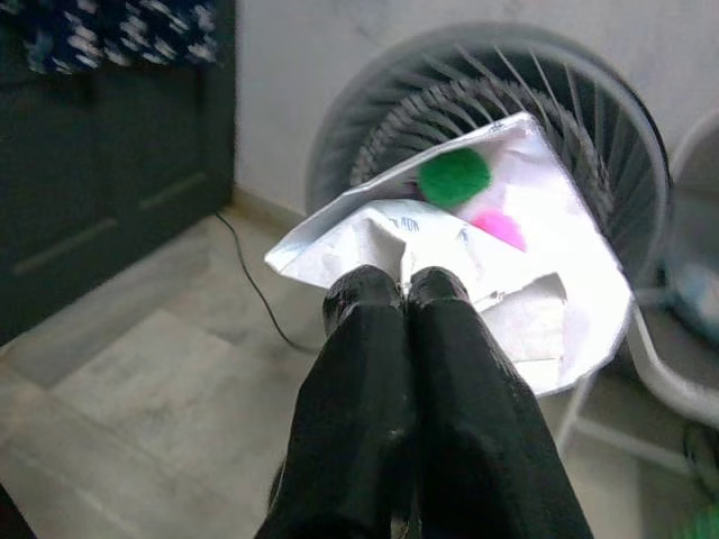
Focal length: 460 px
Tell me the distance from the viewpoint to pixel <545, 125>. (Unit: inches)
11.8 inches
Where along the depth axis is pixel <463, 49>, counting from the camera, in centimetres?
29.1 centimetres
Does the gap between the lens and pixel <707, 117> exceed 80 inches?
no
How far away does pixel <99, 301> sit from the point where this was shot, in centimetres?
98.7 centimetres
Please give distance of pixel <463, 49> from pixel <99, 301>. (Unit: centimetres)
96.7 centimetres
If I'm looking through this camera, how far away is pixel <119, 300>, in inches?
39.4 inches
